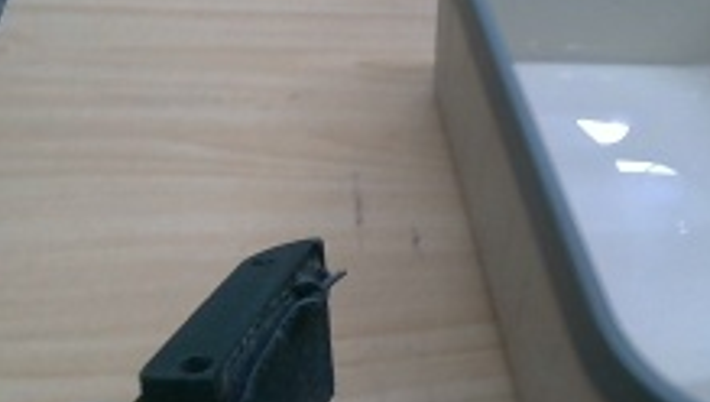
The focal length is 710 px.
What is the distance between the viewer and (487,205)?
23.6 centimetres

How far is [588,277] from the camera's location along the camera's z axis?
14.4cm

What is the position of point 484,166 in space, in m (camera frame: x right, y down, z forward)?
(0.044, -0.011, 0.233)

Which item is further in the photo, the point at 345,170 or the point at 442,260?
the point at 345,170

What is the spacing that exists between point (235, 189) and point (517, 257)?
12.8 cm

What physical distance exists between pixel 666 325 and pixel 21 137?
0.853 feet

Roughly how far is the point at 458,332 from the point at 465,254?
1.44 inches

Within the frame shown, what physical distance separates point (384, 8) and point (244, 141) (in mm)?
134

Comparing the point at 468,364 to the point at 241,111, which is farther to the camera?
the point at 241,111

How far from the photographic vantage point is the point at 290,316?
0.278 ft

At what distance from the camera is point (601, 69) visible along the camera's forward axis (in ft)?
1.173

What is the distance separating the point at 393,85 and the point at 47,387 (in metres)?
0.197

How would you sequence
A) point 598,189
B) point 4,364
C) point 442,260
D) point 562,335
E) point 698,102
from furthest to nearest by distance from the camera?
point 698,102 → point 598,189 → point 442,260 → point 4,364 → point 562,335

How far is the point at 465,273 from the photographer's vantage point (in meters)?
0.260

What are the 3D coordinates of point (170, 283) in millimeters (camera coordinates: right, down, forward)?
(-62, 29, 253)

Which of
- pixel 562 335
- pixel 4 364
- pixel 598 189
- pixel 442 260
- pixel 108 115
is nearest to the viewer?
pixel 562 335

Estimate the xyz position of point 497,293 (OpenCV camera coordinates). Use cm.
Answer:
(4.9, 3.1, 23.5)

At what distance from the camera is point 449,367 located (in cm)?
23.0

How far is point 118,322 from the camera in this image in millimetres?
241

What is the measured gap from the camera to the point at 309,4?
39.3cm

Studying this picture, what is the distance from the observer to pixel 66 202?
0.917ft

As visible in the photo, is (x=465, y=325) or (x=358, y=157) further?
(x=358, y=157)

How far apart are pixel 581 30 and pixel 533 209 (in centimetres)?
21.0
